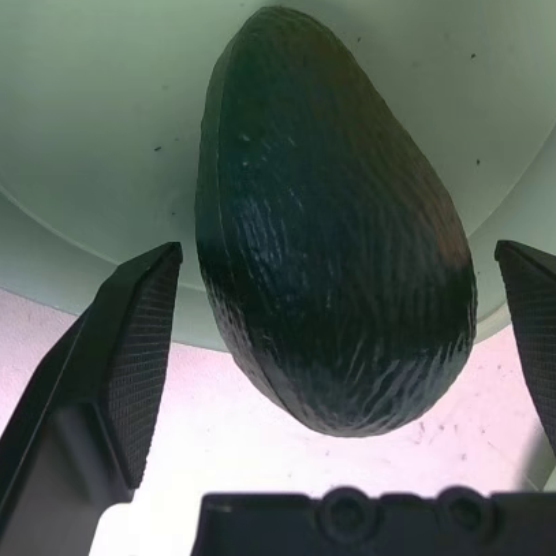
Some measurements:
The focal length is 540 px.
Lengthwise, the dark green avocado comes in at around eighty millimetres.
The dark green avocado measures fifty-three millimetres across.
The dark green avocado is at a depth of ninety-six millimetres.
